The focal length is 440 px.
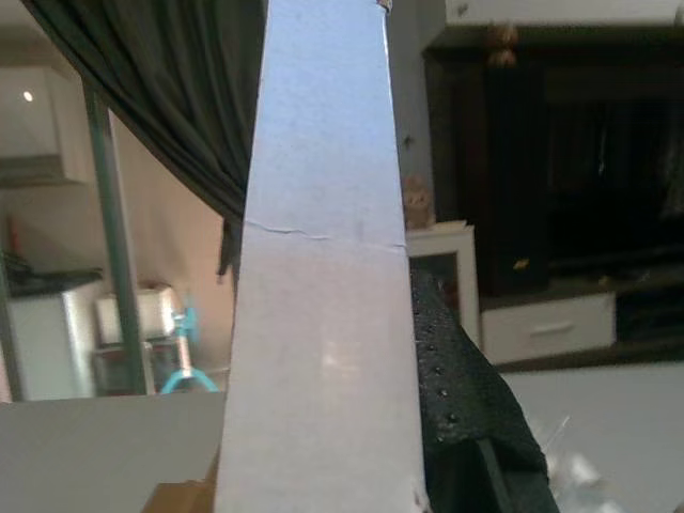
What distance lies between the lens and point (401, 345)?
0.202 ft

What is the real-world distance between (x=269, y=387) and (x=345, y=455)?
0.014 m

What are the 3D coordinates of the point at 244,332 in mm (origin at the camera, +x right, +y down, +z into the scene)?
(-14, 12, 61)

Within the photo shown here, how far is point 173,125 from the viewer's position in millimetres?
1333

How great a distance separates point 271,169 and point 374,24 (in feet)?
0.113

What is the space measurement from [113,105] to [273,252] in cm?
146.3

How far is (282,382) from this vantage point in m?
0.062

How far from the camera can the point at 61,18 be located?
1.206 m

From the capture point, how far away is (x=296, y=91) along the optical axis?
0.069 meters

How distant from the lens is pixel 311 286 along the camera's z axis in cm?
6.0

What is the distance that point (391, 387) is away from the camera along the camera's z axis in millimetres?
62

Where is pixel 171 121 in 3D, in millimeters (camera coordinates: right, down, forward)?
(-531, -394, 1327)

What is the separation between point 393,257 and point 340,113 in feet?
0.081

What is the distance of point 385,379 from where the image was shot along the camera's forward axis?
0.062m

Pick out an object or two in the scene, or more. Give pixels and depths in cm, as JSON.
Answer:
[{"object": "tall pale flat sheet", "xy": [320, 267], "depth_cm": 6.0}]
